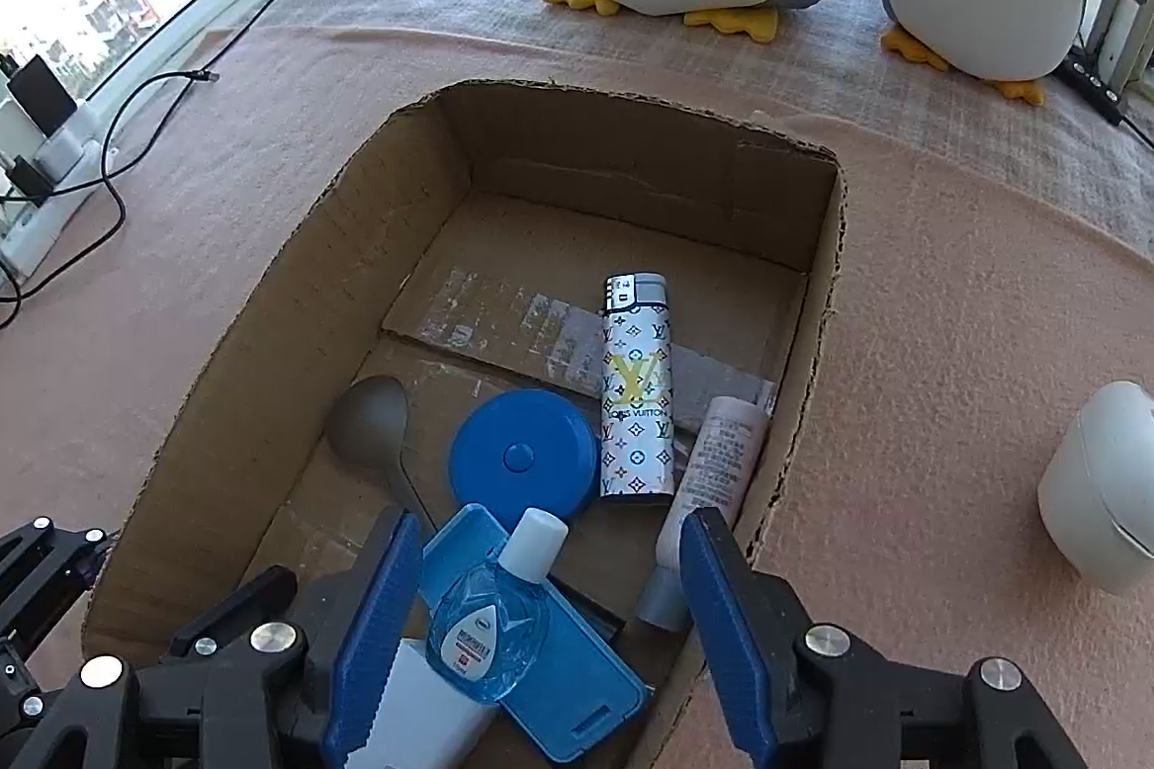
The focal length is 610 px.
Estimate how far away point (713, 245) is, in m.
0.231
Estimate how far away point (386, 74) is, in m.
0.345
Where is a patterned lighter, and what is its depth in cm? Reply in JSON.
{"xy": [636, 419], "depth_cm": 19.0}
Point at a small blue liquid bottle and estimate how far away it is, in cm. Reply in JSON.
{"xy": [488, 627], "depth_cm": 14.9}
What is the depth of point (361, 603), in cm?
8.5
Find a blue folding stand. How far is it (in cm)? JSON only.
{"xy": [577, 676], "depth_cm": 15.4}
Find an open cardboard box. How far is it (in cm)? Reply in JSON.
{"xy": [230, 370], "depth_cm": 18.7}
